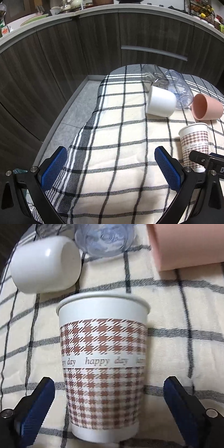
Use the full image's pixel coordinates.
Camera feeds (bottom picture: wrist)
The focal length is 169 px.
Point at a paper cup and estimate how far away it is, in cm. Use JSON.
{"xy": [104, 365], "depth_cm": 9.9}
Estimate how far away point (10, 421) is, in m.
0.065
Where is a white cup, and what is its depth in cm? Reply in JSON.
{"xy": [46, 267], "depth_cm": 15.0}
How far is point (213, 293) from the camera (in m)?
0.138
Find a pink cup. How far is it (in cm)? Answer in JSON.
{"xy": [199, 237], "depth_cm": 10.5}
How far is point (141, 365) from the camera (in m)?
0.113
